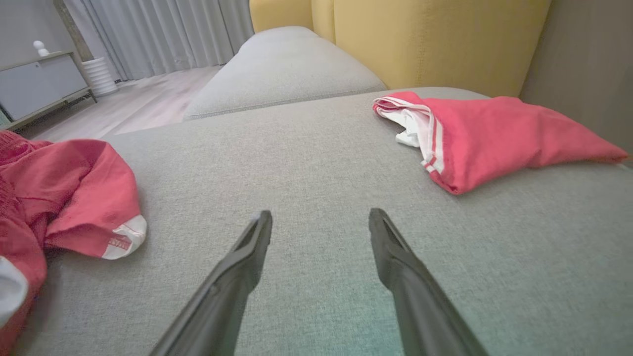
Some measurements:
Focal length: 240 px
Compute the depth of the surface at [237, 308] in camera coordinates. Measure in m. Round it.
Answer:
Estimated at 0.07 m.
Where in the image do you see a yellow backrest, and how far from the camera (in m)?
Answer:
[435, 39], 0.51 m
